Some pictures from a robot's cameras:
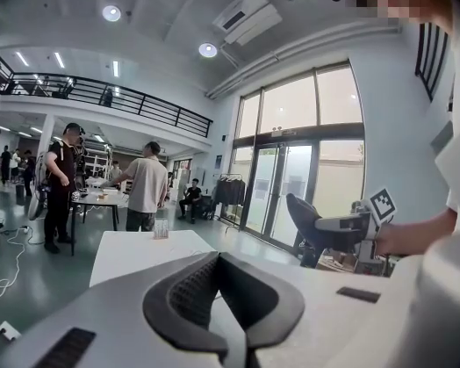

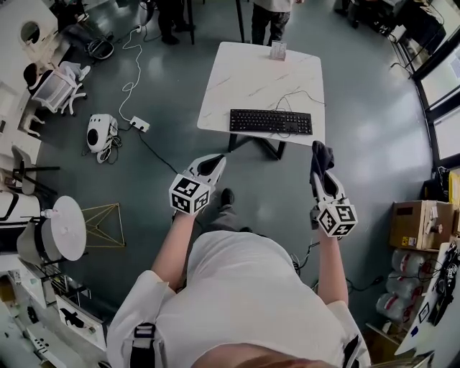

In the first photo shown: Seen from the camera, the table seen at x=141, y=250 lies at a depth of 61 cm.
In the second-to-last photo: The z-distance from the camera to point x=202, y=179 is 493 cm.
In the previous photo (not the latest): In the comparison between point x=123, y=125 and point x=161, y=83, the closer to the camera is point x=123, y=125.
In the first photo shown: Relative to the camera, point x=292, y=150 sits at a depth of 297 cm.
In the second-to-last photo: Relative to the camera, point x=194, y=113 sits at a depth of 458 cm.
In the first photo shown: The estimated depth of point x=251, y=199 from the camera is 360 cm.
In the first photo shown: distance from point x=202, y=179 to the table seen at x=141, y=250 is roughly 438 cm
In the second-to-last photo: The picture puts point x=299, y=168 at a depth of 279 cm.
